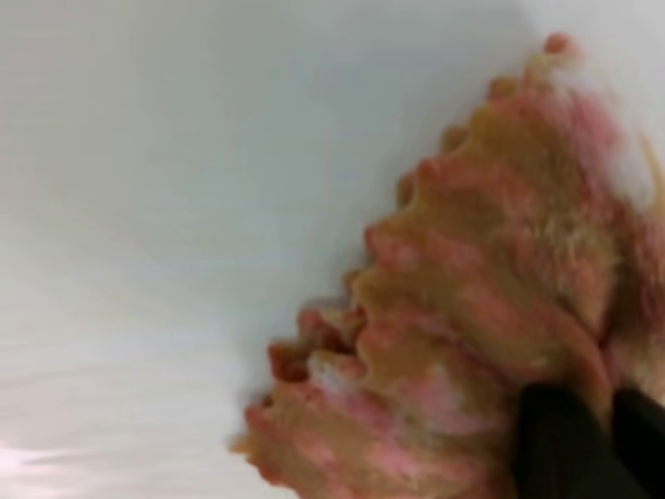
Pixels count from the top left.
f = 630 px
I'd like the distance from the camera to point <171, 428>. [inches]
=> Estimated at 5.8 in.
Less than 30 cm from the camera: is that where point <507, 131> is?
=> Yes.
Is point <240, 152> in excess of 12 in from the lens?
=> No.
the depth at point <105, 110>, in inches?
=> It's about 4.9 in away.
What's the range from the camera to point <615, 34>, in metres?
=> Close to 0.121 m.
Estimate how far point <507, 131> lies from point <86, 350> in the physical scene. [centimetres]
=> I'd say 10.1 cm.
